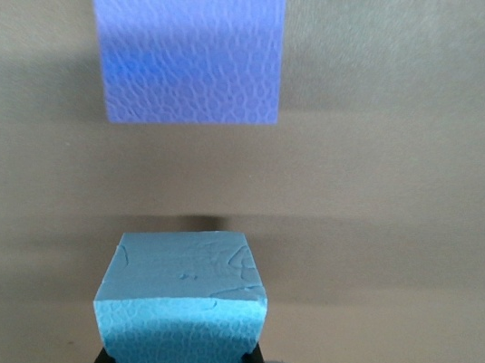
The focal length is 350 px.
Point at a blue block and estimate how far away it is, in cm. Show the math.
Pixel: (181, 300)
Edges: (99, 331), (262, 325)
Apparent size = √((262 - 99)² + (331 - 325)²) = 163 px
True size ≈ 5.7 cm
Depth = focal length · true size / apparent size = 350 · 5.7 / 163 = 12.2 cm
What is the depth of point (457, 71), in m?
0.159
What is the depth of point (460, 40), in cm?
15.3
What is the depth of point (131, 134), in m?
0.185
